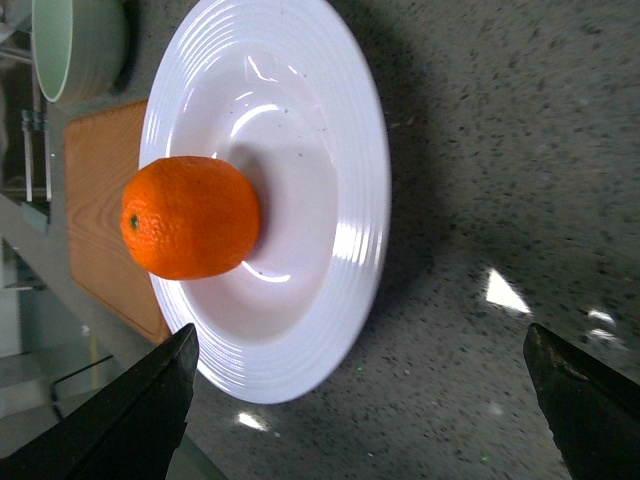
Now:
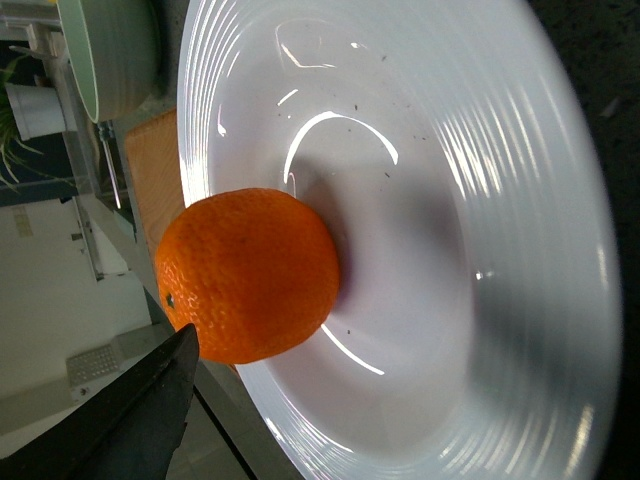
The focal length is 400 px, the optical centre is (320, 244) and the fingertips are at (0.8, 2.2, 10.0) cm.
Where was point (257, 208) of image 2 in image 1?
[209, 165]
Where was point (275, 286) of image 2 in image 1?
[217, 215]
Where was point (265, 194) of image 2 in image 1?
[215, 160]
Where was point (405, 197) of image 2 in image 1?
[309, 169]
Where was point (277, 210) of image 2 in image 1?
[223, 169]
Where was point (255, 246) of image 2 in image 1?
[206, 186]
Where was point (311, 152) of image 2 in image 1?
[250, 140]
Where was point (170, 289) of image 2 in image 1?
[137, 211]
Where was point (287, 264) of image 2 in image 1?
[226, 203]
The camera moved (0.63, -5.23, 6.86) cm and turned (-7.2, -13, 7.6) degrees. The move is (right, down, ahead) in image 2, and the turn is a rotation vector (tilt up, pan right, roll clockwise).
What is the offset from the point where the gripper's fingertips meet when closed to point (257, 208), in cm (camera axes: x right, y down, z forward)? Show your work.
Same point in image 1: (209, 165)
Lens distortion: small
Corrected for the turn = (209, 165) rotated by (7.2, 13, -7.6) degrees = (288, 125)
Shift in y = 125 - 208 = -83 px
Pixels from centre = 125 - 244 = -119 px
Depth = (focal length * move down - pixels from centre * move ahead) / shift = (400 * (-5.23) - (-119) * 6.86) / (-83) = (-2092 - (-816.34)) / (-83) = -1275.66 / (-83) = 15.4 cm
Right of the camera = (x - centre x) * depth / focal length = (257 - 320) * 15.4 / 400 = -2.4 cm
Down from the camera = (y - centre y) * depth / focal length = (208 - 244) * 15.4 / 400 = -1.4 cm
Offset = (right, down, depth) - fingertips = (-2.4, -1.4, 15.4) - (0.8, 2.2, 10.0) = (-3.2, -3.6, 5.4) cm
If I closed now, would that point be between the fingertips? no
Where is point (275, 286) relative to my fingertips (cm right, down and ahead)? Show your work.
Same point in image 1: (217, 215)
Lens distortion: small
Corrected for the turn = (217, 215) rotated by (7.2, 13, -7.6) degrees = (303, 173)
Shift in y = 173 - 286 = -113 px
Pixels from centre = 173 - 244 = -71 px
Depth = (focal length * move down - pixels from centre * move ahead) / shift = (400 * (-5.23) - (-71) * 6.86) / (-113) = (-2092 - (-487.06)) / (-113) = -1604.94 / (-113) = 14.2 cm
Right of the camera = (x - centre x) * depth / focal length = (275 - 320) * 14.2 / 400 = -1.6 cm
Down from the camera = (y - centre y) * depth / focal length = (286 - 244) * 14.2 / 400 = 1.5 cm
Offset = (right, down, depth) - fingertips = (-1.6, 1.5, 14.2) - (0.8, 2.2, 10.0) = (-2.4, -0.7, 4.2) cm
If I closed now, would that point be between the fingertips? no
